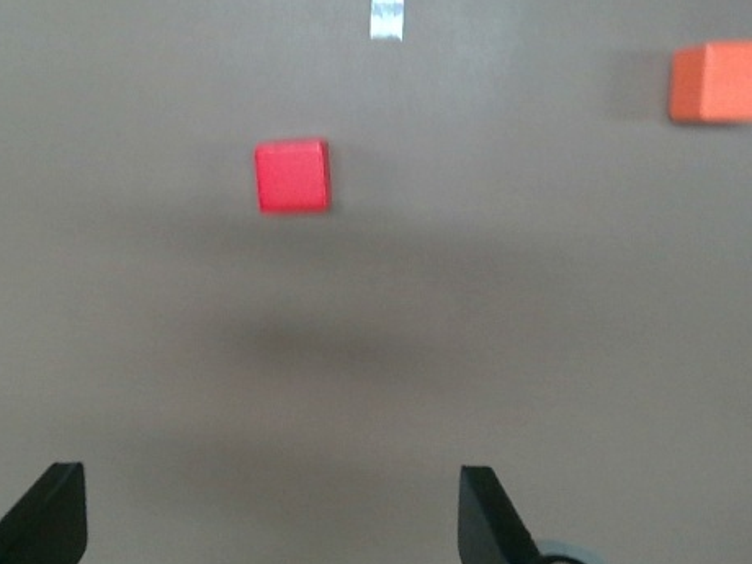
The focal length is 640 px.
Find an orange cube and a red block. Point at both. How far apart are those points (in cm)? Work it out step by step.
Orange cube: pixel (725, 80), depth ≈ 41.3 cm
Red block: pixel (293, 170), depth ≈ 45.1 cm
Difference across the image ≈ 29.1 cm
Depth difference = 45.1 - 41.3 = 3.8 cm
Total distance = √(difference across the image² + depth difference²) = √(29.1² + 3.8²) = 29.3 cm
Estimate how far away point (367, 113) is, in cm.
47.9
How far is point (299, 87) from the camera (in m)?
0.479
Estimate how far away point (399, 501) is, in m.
0.543
